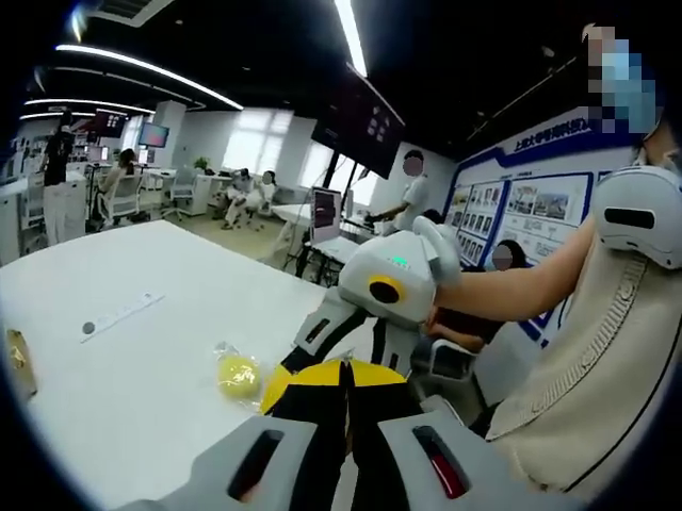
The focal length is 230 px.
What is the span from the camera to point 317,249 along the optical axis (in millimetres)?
918

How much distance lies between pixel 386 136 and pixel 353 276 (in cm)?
105.5

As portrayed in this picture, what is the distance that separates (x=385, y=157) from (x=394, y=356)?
1.10 meters

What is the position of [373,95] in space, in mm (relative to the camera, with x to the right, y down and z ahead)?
(121, -693, 793)

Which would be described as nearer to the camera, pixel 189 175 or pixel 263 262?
pixel 263 262

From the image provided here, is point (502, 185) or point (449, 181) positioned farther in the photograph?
point (449, 181)

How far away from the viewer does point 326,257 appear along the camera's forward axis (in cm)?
90.5

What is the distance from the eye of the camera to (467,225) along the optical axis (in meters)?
2.98

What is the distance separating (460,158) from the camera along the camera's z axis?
402.1 cm

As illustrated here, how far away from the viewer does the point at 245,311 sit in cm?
55.5

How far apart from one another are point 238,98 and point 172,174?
2811 millimetres

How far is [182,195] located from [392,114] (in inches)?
146.00

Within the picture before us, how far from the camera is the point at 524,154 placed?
1.64 metres

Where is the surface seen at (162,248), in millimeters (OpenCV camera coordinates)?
(-712, -27, 667)

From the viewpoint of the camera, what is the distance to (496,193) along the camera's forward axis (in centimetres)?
223.0

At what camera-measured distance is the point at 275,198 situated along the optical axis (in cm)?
462.4

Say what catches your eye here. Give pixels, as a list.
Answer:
- white table [139, 405]
- white ruler strip [123, 316]

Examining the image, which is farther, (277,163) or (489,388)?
(277,163)
